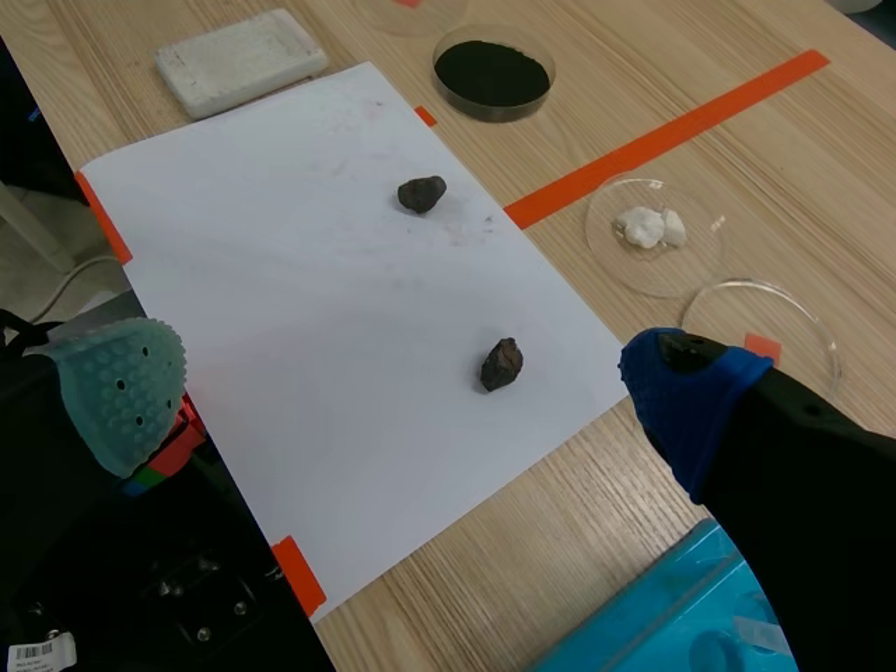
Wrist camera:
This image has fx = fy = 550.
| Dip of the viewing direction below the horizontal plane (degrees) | 64 |
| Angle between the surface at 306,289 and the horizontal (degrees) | 1 |
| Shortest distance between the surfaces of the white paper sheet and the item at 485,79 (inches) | 1.0 |
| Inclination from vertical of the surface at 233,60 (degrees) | 88 |
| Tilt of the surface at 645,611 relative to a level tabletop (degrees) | 4 |
